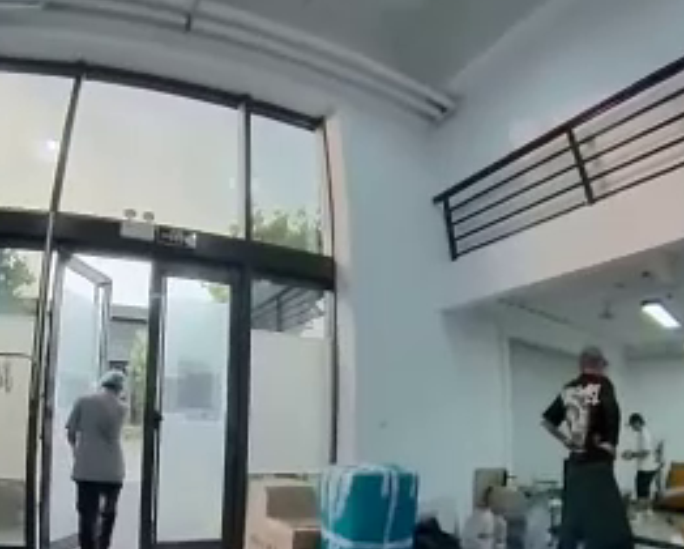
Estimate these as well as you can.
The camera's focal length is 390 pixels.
### Please give distance of point (249,163) from point (270,160).
A. 0.27 m
B. 0.19 m
C. 0.13 m
A

### Point (249,163) and point (476,356): which is further from the camera?
A. point (476,356)
B. point (249,163)
A

### How far away from the viewer does point (332,359) sit?
A. 6.91 m
B. 13.65 m
C. 26.95 m
D. 3.50 m
D

### Camera distance of point (176,103)?
A. 3.45 m
B. 7.49 m
A

